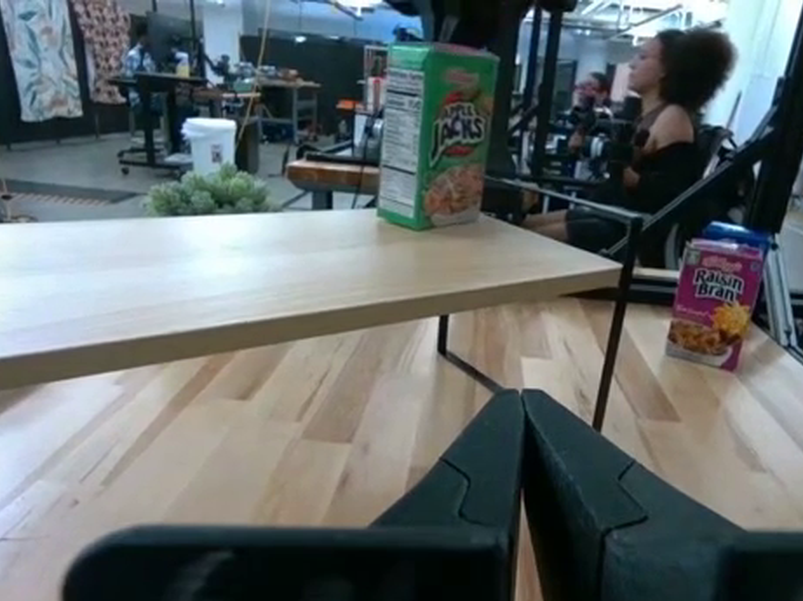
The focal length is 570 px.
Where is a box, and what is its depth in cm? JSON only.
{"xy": [441, 75], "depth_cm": 36.9}
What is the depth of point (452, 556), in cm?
3.5
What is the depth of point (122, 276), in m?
0.272
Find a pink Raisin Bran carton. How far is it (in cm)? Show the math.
Location: (723, 263)
Opposite edges: (704, 363), (727, 242)
Size in pixels = √((727 - 704)² + (363 - 242)²) = 123 px
True size ≈ 13.0 cm
Distance from the camera = focal length × true size / size in pixels = 570 × 13.0 / 123 = 60.2 cm
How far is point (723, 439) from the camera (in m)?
0.465
